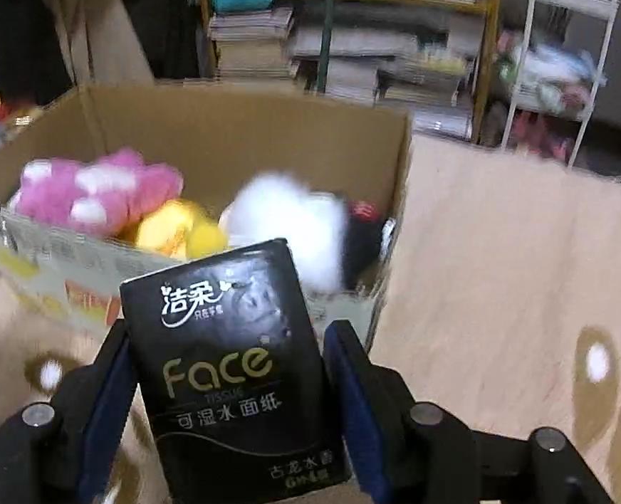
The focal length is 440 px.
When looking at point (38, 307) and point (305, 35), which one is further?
point (305, 35)

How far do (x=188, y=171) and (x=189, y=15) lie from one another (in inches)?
34.84

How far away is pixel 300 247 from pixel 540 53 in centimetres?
88.2

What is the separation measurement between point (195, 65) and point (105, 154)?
33.33 inches

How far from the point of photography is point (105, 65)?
93.4 centimetres

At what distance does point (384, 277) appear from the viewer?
6.59 inches

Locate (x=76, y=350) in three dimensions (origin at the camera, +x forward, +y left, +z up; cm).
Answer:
(25.9, 15.3, -6.9)

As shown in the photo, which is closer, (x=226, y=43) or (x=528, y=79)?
(x=528, y=79)

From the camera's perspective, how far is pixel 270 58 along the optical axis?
982 millimetres

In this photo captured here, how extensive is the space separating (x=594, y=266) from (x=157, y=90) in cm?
37.6

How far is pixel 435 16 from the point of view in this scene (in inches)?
35.74

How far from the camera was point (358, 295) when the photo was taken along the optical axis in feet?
0.526

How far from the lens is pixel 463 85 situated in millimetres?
998

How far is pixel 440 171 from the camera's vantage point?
406 mm

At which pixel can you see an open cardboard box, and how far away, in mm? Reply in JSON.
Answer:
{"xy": [63, 257], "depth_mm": 192}

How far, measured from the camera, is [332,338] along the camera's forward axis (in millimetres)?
113

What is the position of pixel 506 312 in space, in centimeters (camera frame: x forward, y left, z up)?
(29.2, -14.2, -4.5)

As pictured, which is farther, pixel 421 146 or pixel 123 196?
pixel 421 146
